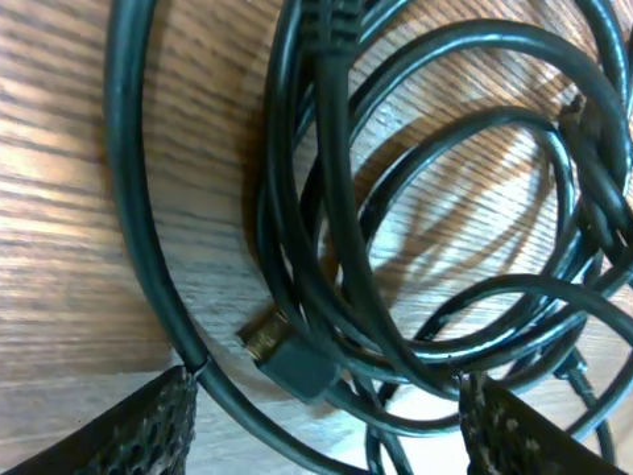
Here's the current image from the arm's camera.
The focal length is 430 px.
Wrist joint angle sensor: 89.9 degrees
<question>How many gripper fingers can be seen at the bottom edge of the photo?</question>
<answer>Two fingers</answer>
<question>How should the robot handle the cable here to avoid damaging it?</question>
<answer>Grip it gently and lift slowly, easing the loops apart rather than yanking on them.</answer>
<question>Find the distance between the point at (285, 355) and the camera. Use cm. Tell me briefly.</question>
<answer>Maybe 11 cm.</answer>
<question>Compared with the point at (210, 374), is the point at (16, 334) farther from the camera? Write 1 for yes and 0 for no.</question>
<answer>0</answer>
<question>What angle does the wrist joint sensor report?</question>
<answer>89.9 degrees</answer>
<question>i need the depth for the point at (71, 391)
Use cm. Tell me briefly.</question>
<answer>It's about 9 cm away.</answer>
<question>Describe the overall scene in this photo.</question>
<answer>A tangle of black cable lies loosely coiled on a brown, wood-grained surface. A small black connector sits among the loops, and two dark gripper fingers reach in from the bottom edge.</answer>
